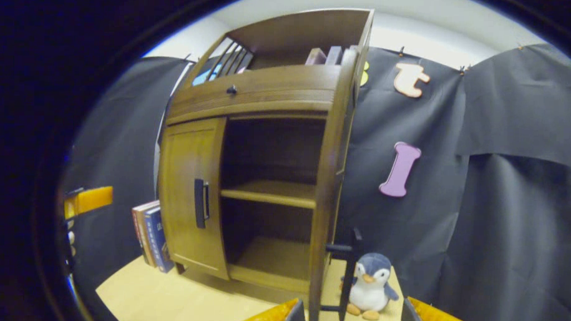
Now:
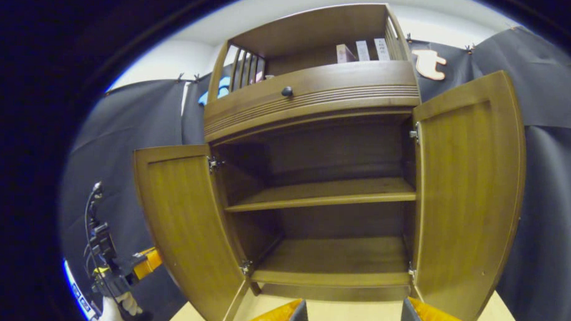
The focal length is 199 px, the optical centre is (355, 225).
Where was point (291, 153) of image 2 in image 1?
[239, 147]
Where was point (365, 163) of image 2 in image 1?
[301, 167]
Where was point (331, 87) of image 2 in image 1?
[274, 88]
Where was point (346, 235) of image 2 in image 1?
[272, 236]
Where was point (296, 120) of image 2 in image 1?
[232, 116]
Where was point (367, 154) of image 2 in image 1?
[305, 159]
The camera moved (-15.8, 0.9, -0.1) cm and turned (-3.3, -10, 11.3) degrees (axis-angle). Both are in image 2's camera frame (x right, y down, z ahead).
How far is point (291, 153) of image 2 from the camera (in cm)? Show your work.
In image 1: (239, 147)
Lens distortion: too large to triangulate
Estimated depth ≈ 69.4 cm
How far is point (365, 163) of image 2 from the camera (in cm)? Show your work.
In image 1: (301, 167)
Lens distortion: too large to triangulate
Estimated depth ≈ 68.7 cm
